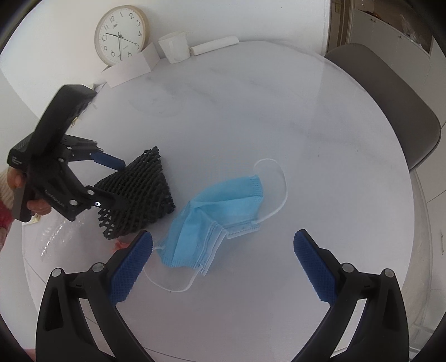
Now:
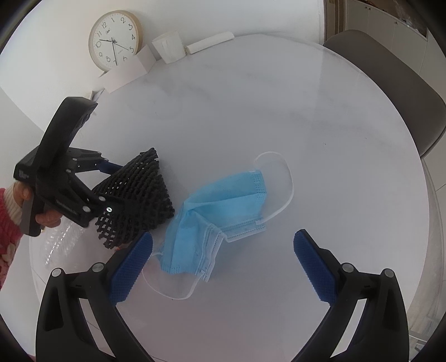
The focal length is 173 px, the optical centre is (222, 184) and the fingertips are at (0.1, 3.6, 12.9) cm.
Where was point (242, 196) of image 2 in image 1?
[242, 198]
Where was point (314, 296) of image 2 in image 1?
[312, 296]
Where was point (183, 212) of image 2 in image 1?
[190, 209]
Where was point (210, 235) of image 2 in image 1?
[213, 232]
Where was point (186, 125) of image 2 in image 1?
[188, 126]
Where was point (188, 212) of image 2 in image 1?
[194, 210]
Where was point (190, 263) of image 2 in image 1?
[190, 257]
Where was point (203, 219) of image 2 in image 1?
[207, 216]
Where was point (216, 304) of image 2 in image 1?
[212, 297]
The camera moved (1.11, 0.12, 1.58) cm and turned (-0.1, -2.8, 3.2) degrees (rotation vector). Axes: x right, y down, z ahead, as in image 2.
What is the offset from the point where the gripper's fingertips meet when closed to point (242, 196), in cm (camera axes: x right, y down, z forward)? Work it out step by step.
Same point in image 1: (242, 198)
Lens distortion: small
Corrected for the turn = (242, 198) rotated by (0.1, 2.8, -3.2) degrees = (251, 196)
Disparity in x = 251 - 242 = 9 px, too small to triangulate
Estimated depth ≈ 15.5 cm
Right of the camera = (x - centre x) × depth / focal length = (242 - 222) × 15.5 / 173 = 1.8 cm
Down from the camera = (y - centre y) × depth / focal length = (196 - 184) × 15.5 / 173 = 1.1 cm
From the fingertips = (right, down, depth) - fingertips = (1.8, 1.1, 15.5) - (0.1, 3.6, 12.9) = (1.7, -2.5, 2.6) cm
Would the fingertips close on that exact spot? no
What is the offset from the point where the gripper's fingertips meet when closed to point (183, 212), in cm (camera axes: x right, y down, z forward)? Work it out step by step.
Same point in image 1: (190, 209)
Lens distortion: small
Corrected for the turn = (190, 209) rotated by (0.1, 2.8, -3.2) degrees = (200, 210)
Disparity in x = 200 - 183 = 17 px
Pixels from centre = 200 - 222 = -22 px
Depth = (focal length × move right - pixels from centre × move ahead) / disparity = (173 × 1.11 - (-22) × 1.58) / 17 = (192.03 - (-34.76)) / 17 = 226.79 / 17 = 13.3 cm
Right of the camera = (x - centre x) × depth / focal length = (183 - 222) × 13.3 / 173 = -3.0 cm
Down from the camera = (y - centre y) × depth / focal length = (212 - 184) × 13.3 / 173 = 2.2 cm
From the fingertips = (right, down, depth) - fingertips = (-3.0, 2.2, 13.3) - (0.1, 3.6, 12.9) = (-3.1, -1.4, 0.4) cm
Would the fingertips close on that exact spot? maybe
